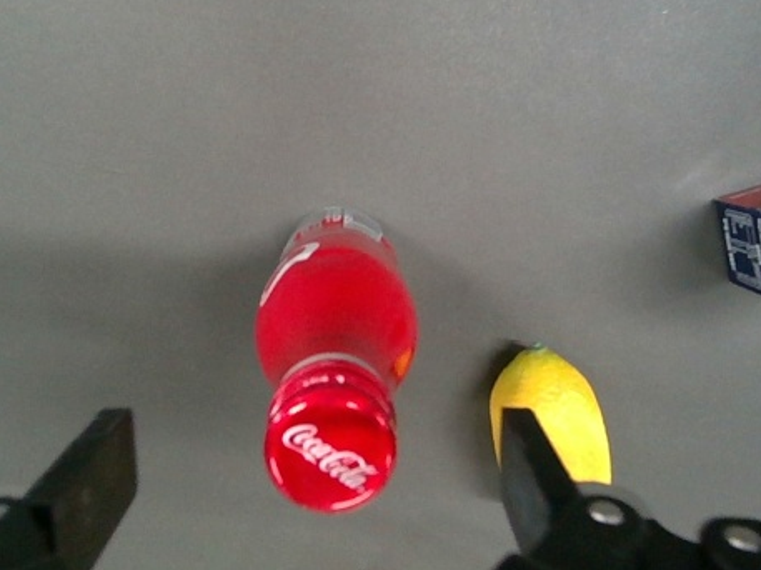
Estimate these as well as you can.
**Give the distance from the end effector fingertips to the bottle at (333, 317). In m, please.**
0.033 m

